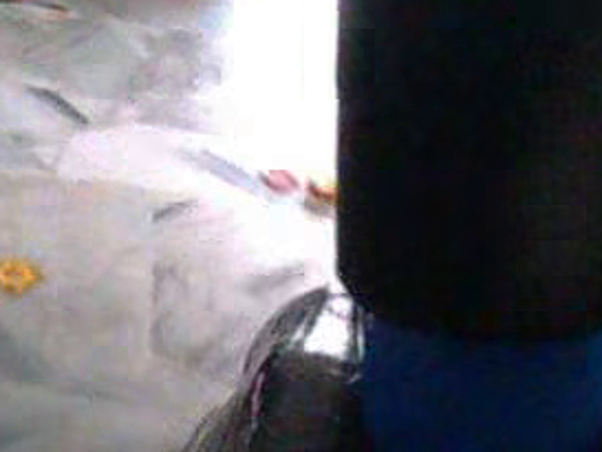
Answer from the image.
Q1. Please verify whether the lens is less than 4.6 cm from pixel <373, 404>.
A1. No.

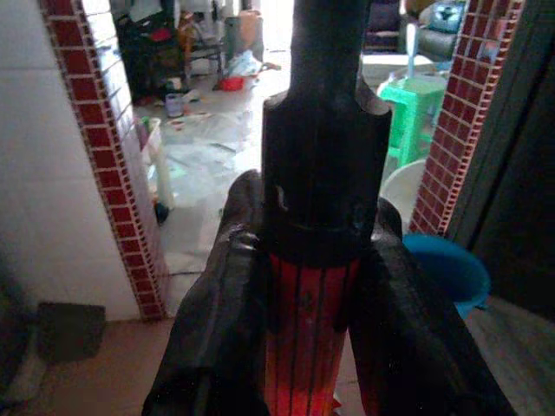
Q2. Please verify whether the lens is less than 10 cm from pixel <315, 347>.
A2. Yes.

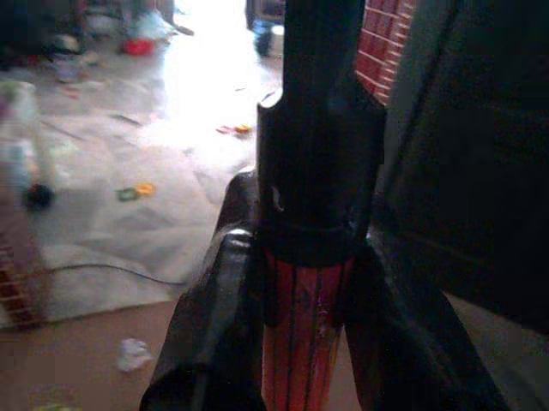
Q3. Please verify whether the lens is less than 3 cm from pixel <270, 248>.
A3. No.

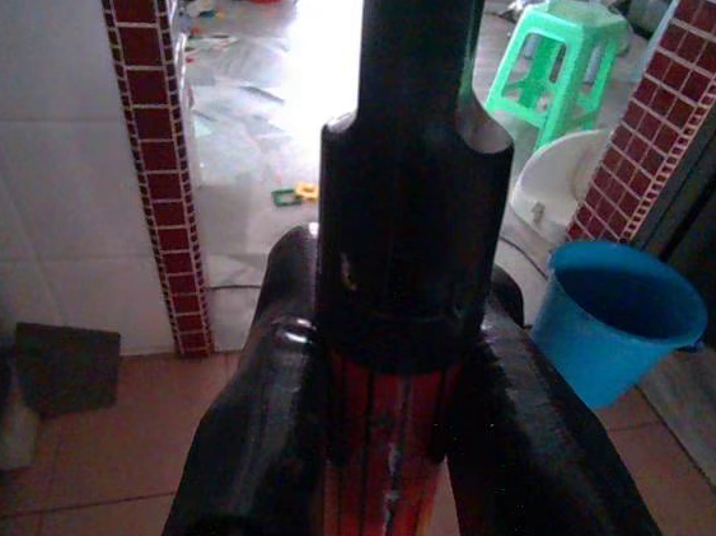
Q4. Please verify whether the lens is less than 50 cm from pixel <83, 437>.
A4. No.

